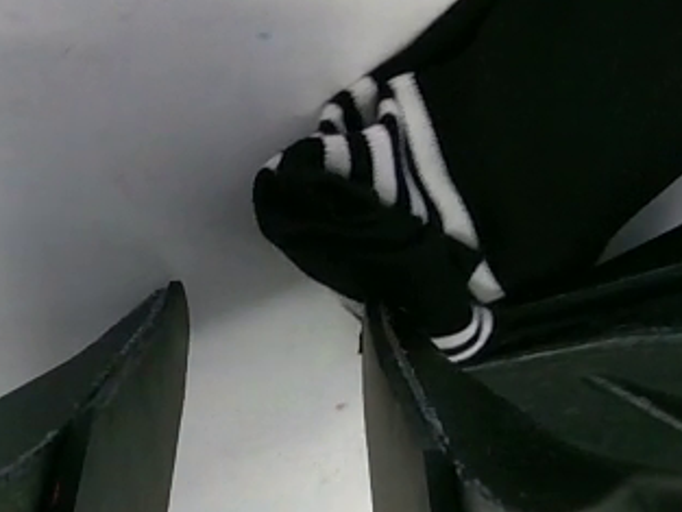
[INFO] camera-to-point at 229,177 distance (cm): 14.3
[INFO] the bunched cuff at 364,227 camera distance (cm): 14.8
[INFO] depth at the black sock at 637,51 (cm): 17.0
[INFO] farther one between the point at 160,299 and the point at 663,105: point at 663,105
